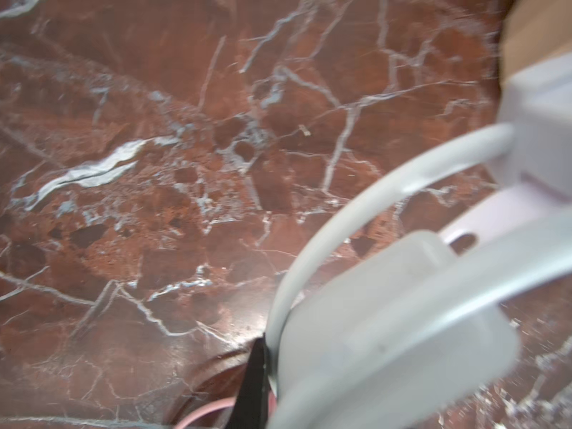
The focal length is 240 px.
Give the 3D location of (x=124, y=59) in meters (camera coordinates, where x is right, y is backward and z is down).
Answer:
(-0.125, -0.179, -0.112)

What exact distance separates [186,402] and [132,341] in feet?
0.26

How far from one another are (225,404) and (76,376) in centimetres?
13.4

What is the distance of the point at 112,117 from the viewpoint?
182mm

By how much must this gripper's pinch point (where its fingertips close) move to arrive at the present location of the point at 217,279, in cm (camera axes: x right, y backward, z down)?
(-5.9, -13.0, 0.6)

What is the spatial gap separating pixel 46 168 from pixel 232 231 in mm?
149

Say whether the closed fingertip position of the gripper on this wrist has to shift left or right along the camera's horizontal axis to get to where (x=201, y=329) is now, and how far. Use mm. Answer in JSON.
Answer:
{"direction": "left", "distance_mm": 76}

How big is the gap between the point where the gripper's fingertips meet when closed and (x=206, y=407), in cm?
19.9

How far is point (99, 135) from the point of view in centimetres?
18.1

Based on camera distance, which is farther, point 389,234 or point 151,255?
point 389,234

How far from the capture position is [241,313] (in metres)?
0.23

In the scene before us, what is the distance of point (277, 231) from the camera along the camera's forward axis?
23.4 cm

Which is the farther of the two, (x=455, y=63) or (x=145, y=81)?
(x=455, y=63)

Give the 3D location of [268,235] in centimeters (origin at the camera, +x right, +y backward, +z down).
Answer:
(-1.8, -23.2, 1.9)

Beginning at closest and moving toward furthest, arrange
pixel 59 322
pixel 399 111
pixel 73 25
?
pixel 73 25 < pixel 59 322 < pixel 399 111

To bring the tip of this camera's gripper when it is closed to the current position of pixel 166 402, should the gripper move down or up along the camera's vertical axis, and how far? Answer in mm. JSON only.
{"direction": "down", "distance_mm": 119}

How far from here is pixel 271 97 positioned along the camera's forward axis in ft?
0.70

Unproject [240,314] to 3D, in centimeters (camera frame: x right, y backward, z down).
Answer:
(-4.6, -23.5, 9.2)

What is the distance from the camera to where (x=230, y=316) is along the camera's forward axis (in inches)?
9.15

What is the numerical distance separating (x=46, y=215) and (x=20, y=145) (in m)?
0.05

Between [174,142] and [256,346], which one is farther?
[174,142]

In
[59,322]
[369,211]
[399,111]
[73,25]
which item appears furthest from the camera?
[399,111]

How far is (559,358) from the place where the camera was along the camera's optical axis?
1.279 feet

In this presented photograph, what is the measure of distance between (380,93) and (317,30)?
0.267ft

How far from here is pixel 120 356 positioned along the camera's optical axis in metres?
0.21

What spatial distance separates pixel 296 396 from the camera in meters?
0.06

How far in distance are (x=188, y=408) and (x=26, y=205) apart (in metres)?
0.22
